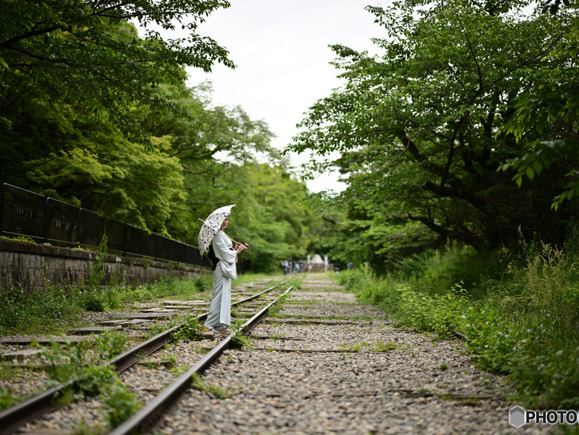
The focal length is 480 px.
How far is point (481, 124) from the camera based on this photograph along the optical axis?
14183mm

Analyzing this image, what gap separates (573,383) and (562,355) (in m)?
1.02

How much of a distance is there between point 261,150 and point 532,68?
19368mm

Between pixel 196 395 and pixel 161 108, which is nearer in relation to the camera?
pixel 196 395

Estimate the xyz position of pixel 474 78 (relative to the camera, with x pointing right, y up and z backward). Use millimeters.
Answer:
(4328, 3243, -11298)

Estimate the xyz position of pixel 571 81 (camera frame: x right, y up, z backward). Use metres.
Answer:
(3.98, 1.91, -6.78)

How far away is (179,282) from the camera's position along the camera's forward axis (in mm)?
20958

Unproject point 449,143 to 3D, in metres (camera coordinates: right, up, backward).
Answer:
(4.69, 2.17, -14.16)

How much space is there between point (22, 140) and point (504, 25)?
44.1ft

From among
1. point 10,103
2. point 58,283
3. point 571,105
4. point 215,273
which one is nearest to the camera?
point 571,105

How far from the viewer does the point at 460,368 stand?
5624 mm

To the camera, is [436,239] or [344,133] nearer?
[344,133]

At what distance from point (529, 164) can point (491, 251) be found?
10201 mm

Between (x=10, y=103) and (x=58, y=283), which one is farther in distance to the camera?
(x=10, y=103)

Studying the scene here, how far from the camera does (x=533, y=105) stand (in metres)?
5.06

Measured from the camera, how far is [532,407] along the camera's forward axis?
404 centimetres

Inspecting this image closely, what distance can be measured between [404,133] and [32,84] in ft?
32.1

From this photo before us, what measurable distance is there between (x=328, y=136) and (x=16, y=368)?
10774 mm

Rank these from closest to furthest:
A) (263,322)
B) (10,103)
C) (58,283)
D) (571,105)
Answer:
1. (571,105)
2. (263,322)
3. (58,283)
4. (10,103)

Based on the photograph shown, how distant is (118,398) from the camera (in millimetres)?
3735

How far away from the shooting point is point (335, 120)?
583 inches

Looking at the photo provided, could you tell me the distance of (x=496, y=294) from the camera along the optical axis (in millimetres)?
10072

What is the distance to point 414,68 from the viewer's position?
12.8 meters
